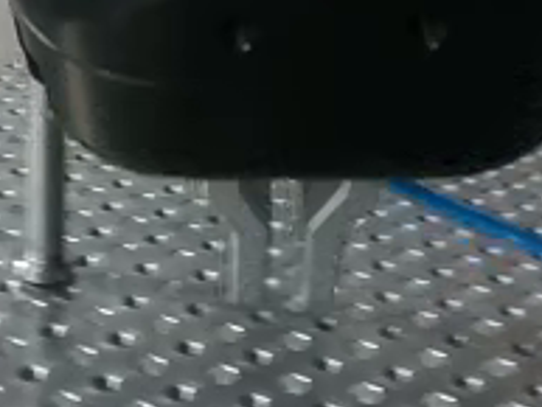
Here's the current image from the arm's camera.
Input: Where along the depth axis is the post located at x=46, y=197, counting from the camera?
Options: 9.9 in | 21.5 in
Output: 9.9 in
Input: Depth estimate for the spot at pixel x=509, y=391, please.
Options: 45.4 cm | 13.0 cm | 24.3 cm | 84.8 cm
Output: 24.3 cm
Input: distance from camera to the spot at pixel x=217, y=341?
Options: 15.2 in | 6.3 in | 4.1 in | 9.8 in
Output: 9.8 in
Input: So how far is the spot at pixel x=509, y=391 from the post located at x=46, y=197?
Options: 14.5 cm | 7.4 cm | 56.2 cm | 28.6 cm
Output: 14.5 cm
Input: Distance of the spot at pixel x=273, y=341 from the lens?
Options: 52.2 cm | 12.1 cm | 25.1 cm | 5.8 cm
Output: 25.1 cm
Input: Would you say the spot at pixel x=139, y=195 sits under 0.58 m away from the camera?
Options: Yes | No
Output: Yes
